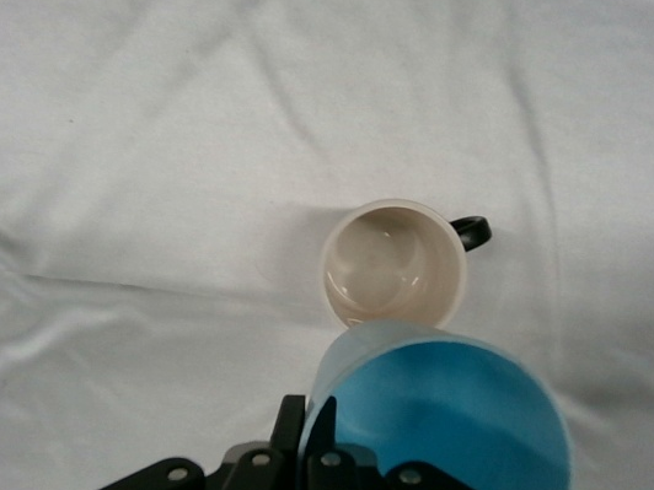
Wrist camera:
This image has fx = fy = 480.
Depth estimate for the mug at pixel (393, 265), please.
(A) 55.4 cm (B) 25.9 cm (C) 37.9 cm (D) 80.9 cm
C
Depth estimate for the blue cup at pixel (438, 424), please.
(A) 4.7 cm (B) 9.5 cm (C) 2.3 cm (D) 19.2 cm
D
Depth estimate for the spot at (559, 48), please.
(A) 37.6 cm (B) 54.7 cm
A
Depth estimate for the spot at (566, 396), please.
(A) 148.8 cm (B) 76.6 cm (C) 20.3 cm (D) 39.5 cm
D
